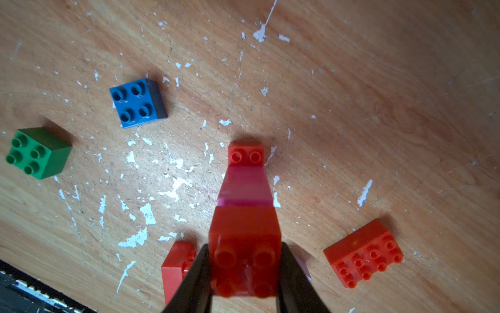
Question: From the tips of the fingers, how far forward along the approach axis is the blue square brick at (x=137, y=102) (inches)? Round it. Don't use digits.
Answer: Three inches

Question: I need to line up with the blue square brick at (x=137, y=102). How far sideways (inches)? Round it. Don't use digits.
Answer: Left four inches

Question: I'm trying to aim at the red studded plastic brick at (x=245, y=238) — tell me the sideways and up/down shift. [inches] Round it. Don't use digits.
Answer: Left zero inches and up one inch

